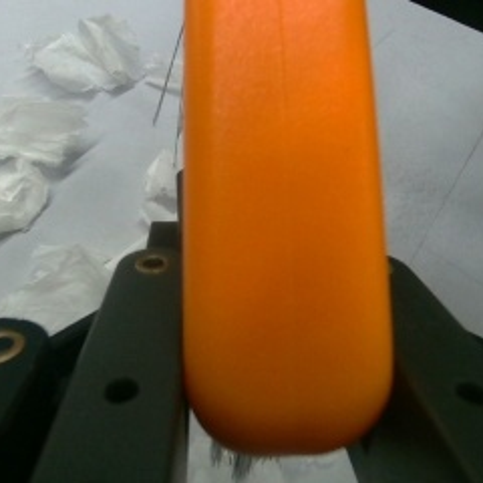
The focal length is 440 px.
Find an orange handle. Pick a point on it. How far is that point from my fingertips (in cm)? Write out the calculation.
Where the fingertips would meet: pixel (228, 222), depth: about 10.8 cm
Orange handle: pixel (288, 357), depth: about 5.9 cm
Ahead = object depth - fingertip depth = 5.9 - 10.8 = -4.9 cm
Right of the fingertips: about 0.6 cm
Down from the fingertips: about 2.0 cm
Straight-line distance = sqrt(ahead^2 + right^2 + down^2) = sqrt((-4.9)^2 + 0.6^2 + 2.0^2) = 5.3 cm
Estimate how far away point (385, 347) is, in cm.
6.1
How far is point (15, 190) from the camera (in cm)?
19.1
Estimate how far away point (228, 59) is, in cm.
6.6
